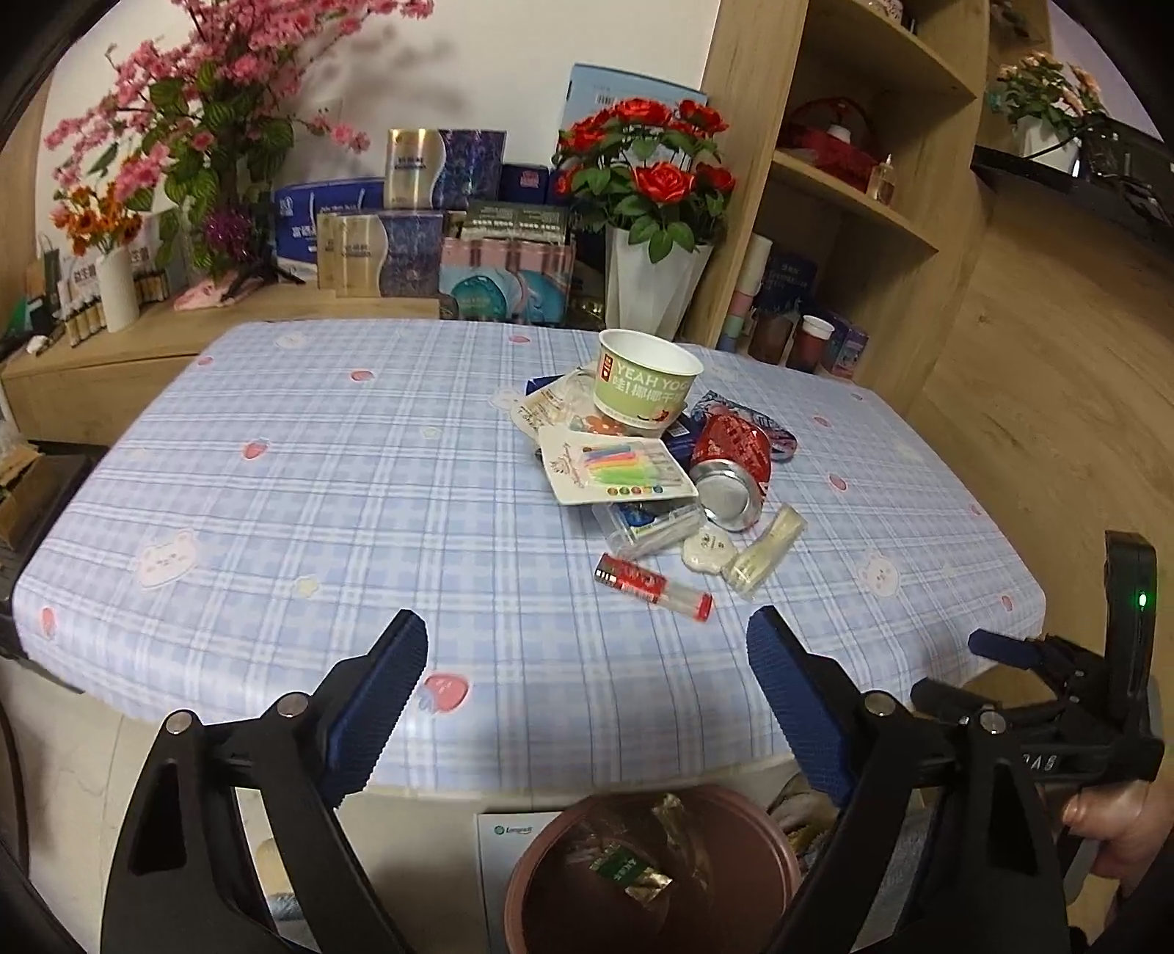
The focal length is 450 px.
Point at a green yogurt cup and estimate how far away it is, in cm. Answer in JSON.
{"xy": [643, 379], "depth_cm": 32.1}
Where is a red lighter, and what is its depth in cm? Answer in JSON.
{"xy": [650, 588], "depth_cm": 30.0}
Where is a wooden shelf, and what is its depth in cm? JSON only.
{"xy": [839, 190], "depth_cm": 51.4}
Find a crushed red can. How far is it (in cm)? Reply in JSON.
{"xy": [730, 470], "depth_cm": 34.0}
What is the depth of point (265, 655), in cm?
20.9
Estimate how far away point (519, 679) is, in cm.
24.3
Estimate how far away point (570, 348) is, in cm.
60.0
